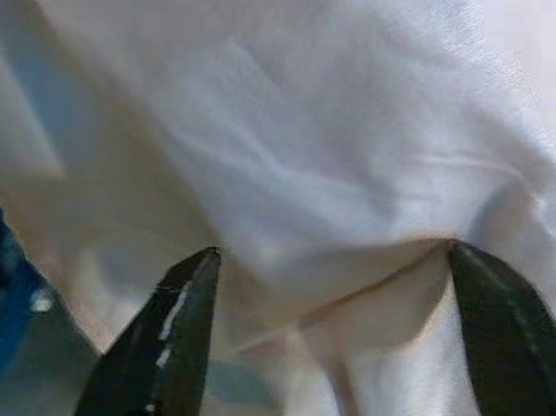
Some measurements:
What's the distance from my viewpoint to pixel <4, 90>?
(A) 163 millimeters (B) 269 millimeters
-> A
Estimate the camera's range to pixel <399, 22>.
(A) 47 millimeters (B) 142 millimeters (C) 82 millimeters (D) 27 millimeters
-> C
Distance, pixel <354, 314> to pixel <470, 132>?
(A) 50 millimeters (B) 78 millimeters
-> A
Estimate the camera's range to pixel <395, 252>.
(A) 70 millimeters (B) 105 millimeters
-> B
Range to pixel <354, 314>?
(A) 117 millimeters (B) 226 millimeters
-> A
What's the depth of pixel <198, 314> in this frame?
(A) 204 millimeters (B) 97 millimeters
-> B
